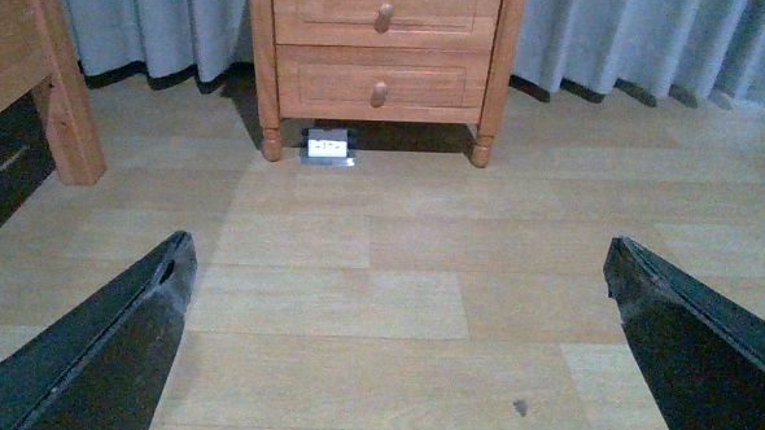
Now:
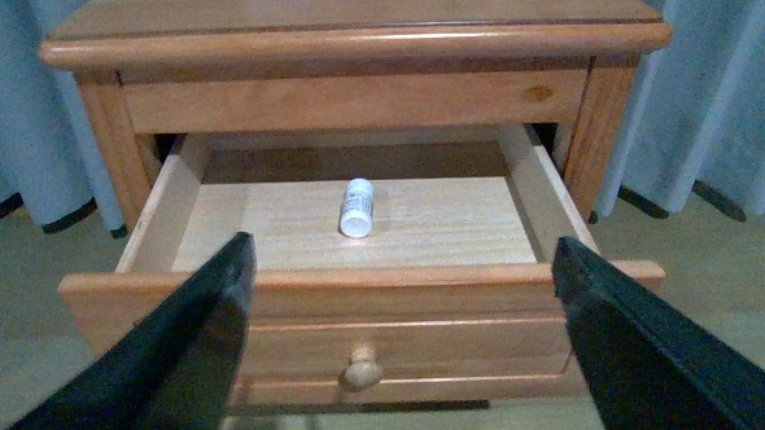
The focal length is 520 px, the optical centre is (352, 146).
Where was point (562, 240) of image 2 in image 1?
on the gripper
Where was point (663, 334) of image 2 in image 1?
on the gripper
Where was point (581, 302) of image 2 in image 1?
on the gripper
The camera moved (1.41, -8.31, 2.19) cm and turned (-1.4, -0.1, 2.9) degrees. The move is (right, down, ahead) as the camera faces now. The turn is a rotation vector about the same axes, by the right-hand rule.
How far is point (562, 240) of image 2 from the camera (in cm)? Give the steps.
In image 1: it moves with the camera, so can't triangulate
Estimated depth ≈ 9.9 cm
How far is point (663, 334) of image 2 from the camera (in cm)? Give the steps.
In image 1: it moves with the camera, so can't triangulate
Estimated depth ≈ 7.2 cm
